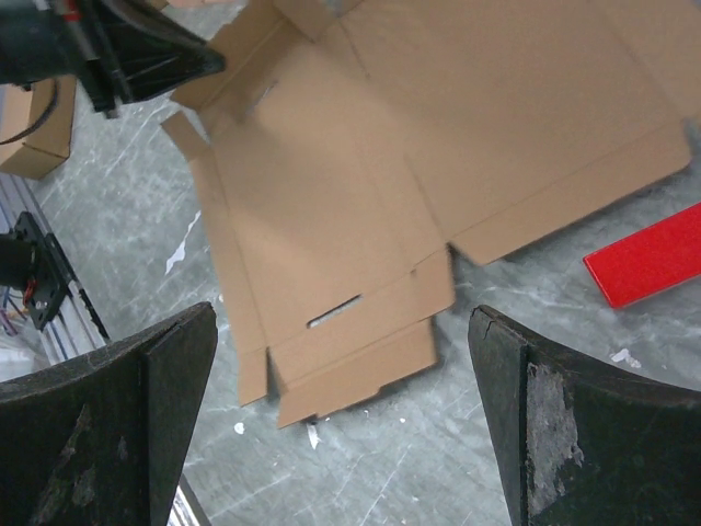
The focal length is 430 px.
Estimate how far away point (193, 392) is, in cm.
12.7
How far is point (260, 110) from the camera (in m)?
0.364
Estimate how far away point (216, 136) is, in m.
0.389
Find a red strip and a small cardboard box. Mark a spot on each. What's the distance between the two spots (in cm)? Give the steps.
Red strip: at (655, 258), depth ≈ 19.4 cm
Small cardboard box: at (30, 158), depth ≈ 57.8 cm
Gap in the image plane ≈ 59.7 cm
Depth gap = 57.8 − 19.4 = 38.4 cm
Total distance = √(gap in the image plane² + depth gap²) = √(59.7² + 38.4²) = 71.0 cm
